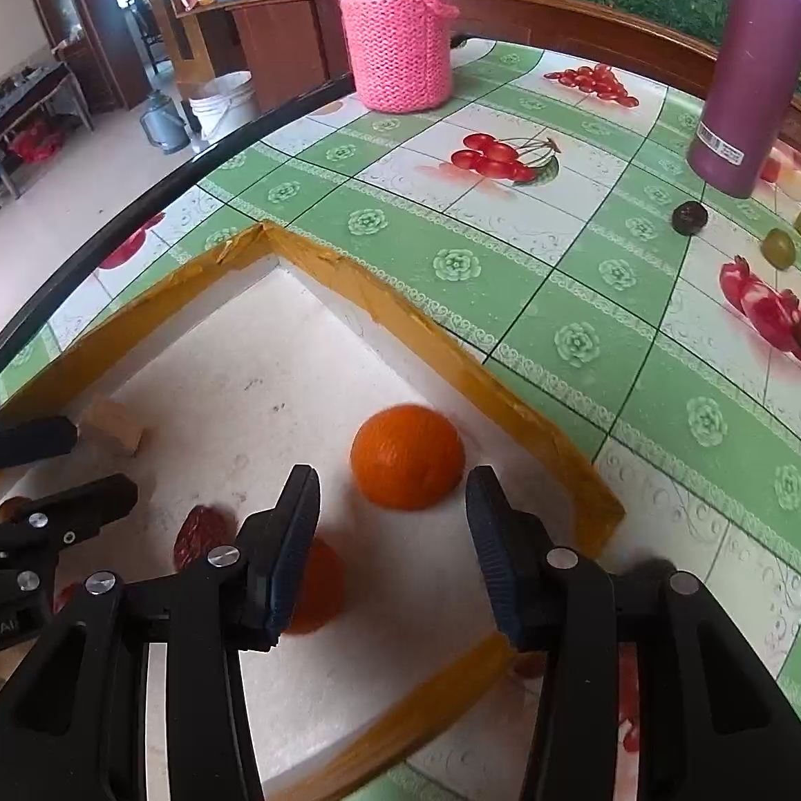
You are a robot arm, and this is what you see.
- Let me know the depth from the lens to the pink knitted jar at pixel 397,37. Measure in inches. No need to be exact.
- 9 inches
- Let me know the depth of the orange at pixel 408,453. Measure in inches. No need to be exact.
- 5 inches
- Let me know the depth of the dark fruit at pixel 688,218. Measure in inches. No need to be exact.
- 8 inches
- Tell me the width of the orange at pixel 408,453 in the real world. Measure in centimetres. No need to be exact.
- 3 centimetres
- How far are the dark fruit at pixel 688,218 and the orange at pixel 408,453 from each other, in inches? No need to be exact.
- 8 inches
